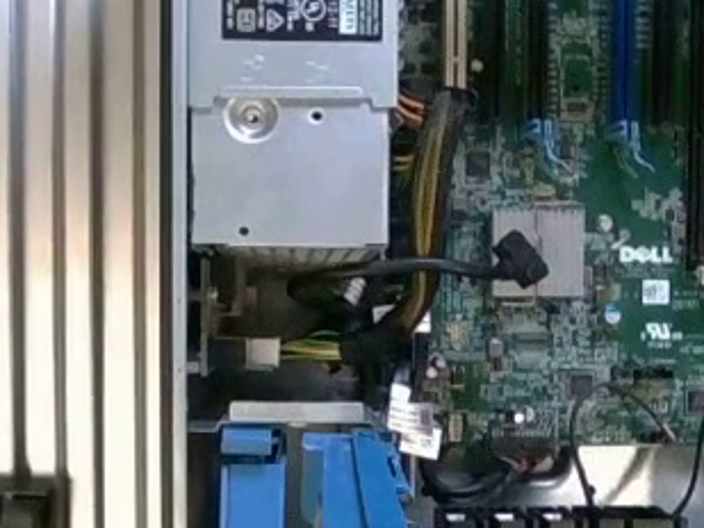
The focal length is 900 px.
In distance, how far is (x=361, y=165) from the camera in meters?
0.291

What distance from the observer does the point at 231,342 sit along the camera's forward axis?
322 millimetres

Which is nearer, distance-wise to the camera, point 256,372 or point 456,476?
point 256,372

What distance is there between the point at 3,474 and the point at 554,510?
10.68 inches

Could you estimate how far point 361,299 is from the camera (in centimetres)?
44.0

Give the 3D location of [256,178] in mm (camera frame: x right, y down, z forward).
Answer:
(-31, -26, 288)

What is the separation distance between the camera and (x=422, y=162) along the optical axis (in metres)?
0.358

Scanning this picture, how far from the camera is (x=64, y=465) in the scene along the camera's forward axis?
44.0 cm

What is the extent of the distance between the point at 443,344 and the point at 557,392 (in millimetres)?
61

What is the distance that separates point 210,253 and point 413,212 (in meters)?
0.089

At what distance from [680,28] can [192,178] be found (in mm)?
283

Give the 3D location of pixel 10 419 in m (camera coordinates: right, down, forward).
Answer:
(-0.174, 0.079, 0.442)

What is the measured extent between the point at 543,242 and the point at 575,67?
0.287 feet

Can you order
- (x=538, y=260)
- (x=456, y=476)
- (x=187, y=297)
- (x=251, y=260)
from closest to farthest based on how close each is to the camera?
(x=187, y=297), (x=251, y=260), (x=538, y=260), (x=456, y=476)

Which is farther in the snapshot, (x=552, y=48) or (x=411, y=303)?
(x=552, y=48)

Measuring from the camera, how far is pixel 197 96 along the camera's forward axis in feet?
0.942

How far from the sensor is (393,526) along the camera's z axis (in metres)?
0.156

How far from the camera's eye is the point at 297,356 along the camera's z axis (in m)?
0.359

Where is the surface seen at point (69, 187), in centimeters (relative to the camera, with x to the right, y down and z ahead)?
(-14.3, -3.8, 45.2)

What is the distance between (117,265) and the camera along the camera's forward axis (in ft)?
1.474

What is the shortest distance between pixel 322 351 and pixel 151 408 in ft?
0.412

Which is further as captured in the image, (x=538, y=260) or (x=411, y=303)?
(x=538, y=260)

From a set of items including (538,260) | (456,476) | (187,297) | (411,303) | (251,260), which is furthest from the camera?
(456,476)
